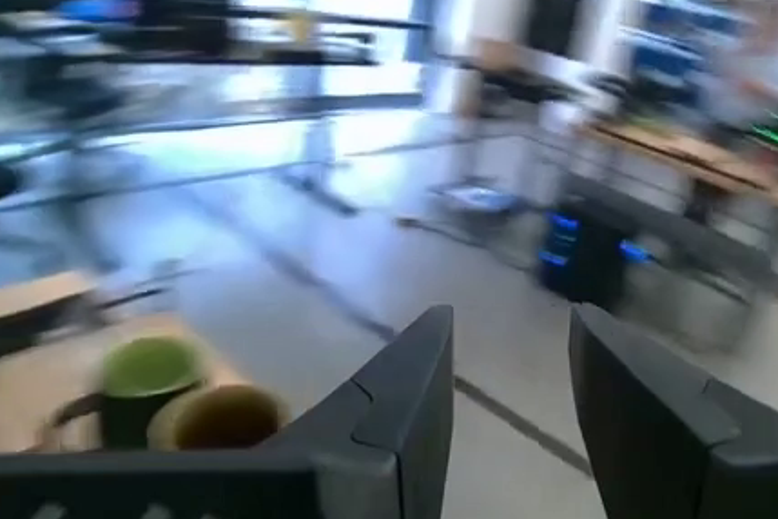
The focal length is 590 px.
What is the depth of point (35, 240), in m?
2.677
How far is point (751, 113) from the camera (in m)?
3.650
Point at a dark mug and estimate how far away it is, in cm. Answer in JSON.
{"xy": [151, 371], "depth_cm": 54.9}
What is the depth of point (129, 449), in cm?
50.3
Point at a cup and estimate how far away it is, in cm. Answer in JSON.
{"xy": [223, 416], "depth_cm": 51.1}
